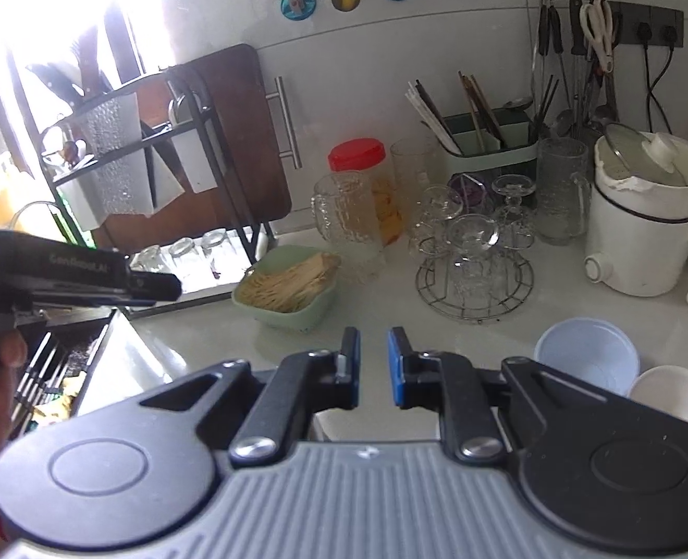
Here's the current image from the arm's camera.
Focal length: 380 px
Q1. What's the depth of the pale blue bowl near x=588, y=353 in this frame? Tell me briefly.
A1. 37.8 centimetres from the camera.

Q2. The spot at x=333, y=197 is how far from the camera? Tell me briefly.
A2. It's about 52.7 centimetres away.

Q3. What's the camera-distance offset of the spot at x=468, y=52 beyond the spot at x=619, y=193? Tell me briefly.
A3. 16.7 centimetres more distance.

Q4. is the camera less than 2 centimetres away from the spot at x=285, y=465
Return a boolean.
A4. False

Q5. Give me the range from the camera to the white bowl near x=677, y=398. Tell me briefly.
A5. The white bowl near x=677, y=398 sits about 28.0 centimetres away.

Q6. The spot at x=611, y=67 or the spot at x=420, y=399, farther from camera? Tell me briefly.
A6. The spot at x=611, y=67, by depth.

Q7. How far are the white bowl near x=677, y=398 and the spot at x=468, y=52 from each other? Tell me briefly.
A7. About 58.6 centimetres, straight-line.

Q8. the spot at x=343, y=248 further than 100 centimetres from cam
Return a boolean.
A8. False

